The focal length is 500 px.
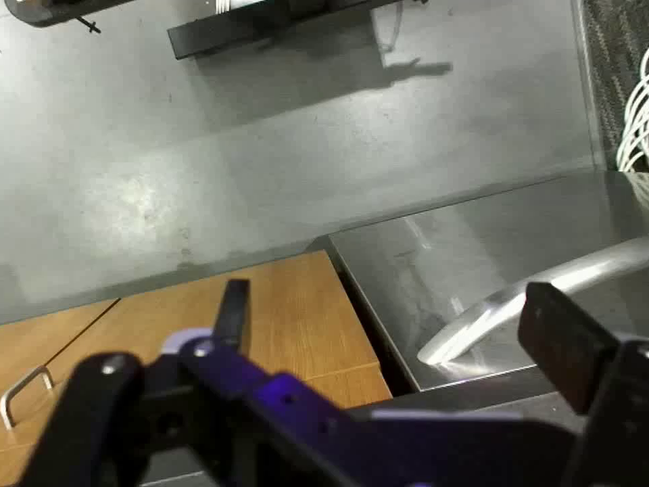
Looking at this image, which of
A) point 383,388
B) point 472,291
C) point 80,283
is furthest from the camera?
point 80,283

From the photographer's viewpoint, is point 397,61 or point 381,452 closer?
point 381,452

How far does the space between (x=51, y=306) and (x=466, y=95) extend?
1100 mm

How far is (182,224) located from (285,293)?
1.533 ft

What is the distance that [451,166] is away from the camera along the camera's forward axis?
3.879 ft

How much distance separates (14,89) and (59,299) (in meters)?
0.492

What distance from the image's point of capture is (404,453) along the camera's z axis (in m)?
0.076

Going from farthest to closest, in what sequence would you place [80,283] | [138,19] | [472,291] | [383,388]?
[80,283], [138,19], [472,291], [383,388]

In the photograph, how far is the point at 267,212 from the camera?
45.96 inches

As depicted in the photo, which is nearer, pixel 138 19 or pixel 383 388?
pixel 383 388

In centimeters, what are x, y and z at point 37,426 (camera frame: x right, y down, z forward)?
(-30.0, 19.1, 50.2)

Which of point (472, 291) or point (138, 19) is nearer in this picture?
point (472, 291)

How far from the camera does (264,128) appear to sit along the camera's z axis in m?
1.133

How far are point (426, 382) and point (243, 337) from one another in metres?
0.282

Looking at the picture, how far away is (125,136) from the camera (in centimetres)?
111.0

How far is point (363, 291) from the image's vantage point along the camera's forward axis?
0.648 metres

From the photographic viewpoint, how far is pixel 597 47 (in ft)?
3.789

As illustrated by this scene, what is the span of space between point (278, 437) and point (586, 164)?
1300 millimetres

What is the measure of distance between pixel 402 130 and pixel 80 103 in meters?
0.733

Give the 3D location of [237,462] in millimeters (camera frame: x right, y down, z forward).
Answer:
(-17, 43, 96)

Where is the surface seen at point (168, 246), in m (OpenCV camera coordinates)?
(-0.372, 0.007, 1.164)

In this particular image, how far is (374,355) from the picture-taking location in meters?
0.501

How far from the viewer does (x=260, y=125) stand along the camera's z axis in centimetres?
113.1
